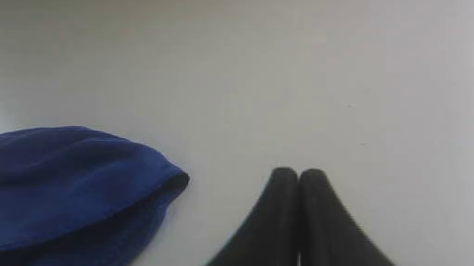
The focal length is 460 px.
Measured sideways from the fingers, the position of the blue towel at (87, 194) is 14.9 cm left.
Seen from the camera, the blue towel at (87, 194) lies at a depth of 33.2 cm.
